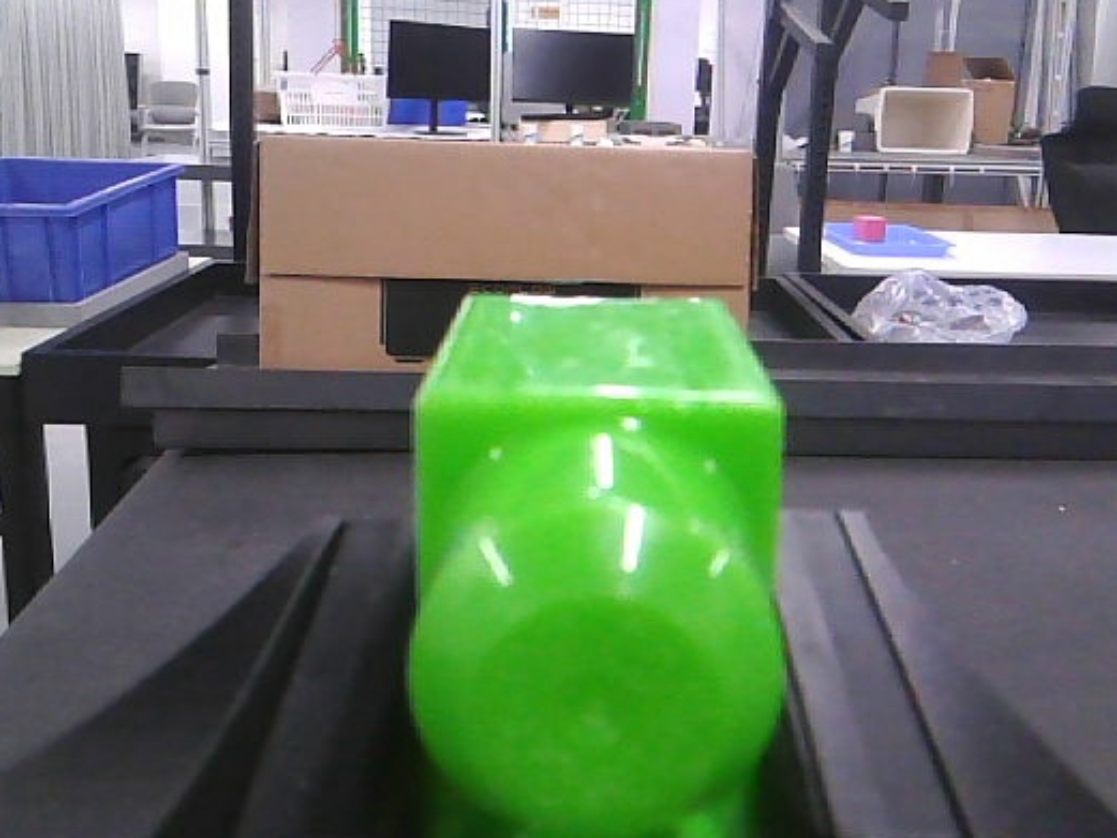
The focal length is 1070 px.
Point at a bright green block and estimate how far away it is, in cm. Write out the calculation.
Position in the image: (599, 674)
Opposite edges: (419, 570), (772, 570)
Size in pixels = 772 - 419 = 353 px
True size ≈ 2.8 cm
Depth = focal length · true size / size in pixels = 1070 · 2.8 / 353 = 8.5 cm
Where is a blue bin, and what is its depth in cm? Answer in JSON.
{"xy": [46, 228], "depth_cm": 145.0}
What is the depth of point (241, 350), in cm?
117.5
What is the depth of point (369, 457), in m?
1.001
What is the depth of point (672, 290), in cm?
102.1
